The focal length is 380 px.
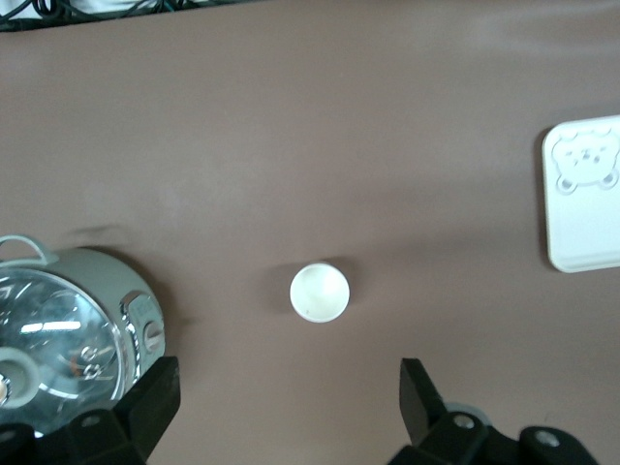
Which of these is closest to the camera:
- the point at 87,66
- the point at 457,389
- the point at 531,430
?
the point at 531,430

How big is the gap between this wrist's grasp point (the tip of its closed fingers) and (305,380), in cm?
46.0

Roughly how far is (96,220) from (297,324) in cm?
34.2

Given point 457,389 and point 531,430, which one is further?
point 457,389

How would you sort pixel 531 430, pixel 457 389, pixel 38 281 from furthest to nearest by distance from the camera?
pixel 457 389 > pixel 38 281 > pixel 531 430

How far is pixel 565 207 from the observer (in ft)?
1.887

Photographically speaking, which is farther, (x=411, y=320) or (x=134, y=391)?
(x=411, y=320)

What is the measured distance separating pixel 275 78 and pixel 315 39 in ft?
0.263

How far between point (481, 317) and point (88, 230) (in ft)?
2.034

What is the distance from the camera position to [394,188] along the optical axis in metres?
0.564

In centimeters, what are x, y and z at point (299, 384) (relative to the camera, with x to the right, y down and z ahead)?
(-2.1, 23.4, 59.4)

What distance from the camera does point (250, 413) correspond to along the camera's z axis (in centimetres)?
59.8

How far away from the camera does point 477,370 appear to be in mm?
598

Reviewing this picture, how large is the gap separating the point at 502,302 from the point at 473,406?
176mm

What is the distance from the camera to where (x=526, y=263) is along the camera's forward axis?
1.911 feet

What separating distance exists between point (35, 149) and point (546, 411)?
2.935 ft

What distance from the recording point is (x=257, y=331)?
1.912 feet

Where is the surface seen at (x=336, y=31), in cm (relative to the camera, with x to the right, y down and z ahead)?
(3.4, -29.6, 53.7)

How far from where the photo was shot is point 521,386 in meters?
0.603

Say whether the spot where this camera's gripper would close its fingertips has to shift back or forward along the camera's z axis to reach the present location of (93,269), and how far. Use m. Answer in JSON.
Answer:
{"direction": "forward", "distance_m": 0.316}

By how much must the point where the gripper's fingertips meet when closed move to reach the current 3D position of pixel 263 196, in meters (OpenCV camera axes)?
(-0.062, -0.123, 0.396)

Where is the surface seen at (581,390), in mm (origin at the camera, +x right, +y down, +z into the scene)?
(439, 252, 607)

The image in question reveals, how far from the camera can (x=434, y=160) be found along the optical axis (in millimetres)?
561

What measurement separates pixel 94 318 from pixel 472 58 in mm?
658

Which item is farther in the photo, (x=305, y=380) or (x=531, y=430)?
(x=305, y=380)

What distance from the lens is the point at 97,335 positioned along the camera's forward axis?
20.66 inches

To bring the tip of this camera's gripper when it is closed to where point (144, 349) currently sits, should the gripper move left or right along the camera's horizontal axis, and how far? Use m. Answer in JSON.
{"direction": "left", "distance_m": 0.206}
